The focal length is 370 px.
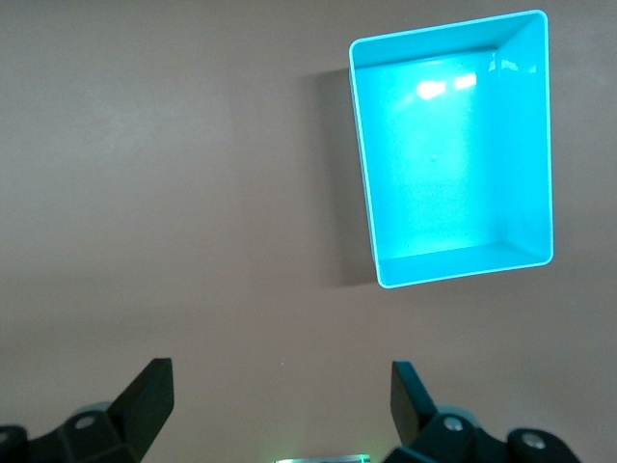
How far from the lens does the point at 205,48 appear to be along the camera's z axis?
54.1 centimetres

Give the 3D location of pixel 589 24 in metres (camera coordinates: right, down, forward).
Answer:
(0.402, -0.301, 0.535)

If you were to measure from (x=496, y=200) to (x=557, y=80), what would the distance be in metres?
0.194

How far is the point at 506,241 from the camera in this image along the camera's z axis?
1.966ft

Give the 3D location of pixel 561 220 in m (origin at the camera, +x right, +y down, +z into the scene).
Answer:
(0.402, -0.020, 0.593)

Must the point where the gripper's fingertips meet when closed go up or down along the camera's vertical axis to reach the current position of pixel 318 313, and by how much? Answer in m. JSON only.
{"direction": "down", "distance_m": 0.076}

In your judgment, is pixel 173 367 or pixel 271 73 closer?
pixel 271 73

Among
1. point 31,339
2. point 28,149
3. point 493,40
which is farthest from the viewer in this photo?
point 31,339

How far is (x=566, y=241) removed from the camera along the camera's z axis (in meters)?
0.600

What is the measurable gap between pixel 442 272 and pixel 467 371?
0.228m

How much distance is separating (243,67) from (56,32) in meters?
0.274

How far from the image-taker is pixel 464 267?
0.541 m

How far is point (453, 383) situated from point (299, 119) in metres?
0.519

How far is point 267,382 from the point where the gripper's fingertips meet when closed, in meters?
0.530

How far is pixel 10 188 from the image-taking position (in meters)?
0.582

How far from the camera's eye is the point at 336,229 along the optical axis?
0.596m

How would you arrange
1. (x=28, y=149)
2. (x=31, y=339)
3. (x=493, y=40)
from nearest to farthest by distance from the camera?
(x=493, y=40) < (x=28, y=149) < (x=31, y=339)

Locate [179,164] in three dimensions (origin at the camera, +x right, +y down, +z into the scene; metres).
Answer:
(-0.203, -0.106, 0.575)

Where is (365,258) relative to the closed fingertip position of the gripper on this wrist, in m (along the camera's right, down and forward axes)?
(0.100, -0.018, 0.442)

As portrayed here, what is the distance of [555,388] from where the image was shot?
0.652m

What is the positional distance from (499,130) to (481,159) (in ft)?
0.164

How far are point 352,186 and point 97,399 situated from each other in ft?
1.907

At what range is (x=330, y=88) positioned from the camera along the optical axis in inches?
21.77

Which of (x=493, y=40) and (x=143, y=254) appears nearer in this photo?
(x=493, y=40)

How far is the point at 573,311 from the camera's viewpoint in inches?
24.54

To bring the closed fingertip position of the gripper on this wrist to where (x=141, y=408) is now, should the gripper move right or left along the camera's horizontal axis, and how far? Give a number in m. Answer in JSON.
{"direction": "left", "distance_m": 0.045}

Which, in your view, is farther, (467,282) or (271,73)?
(467,282)
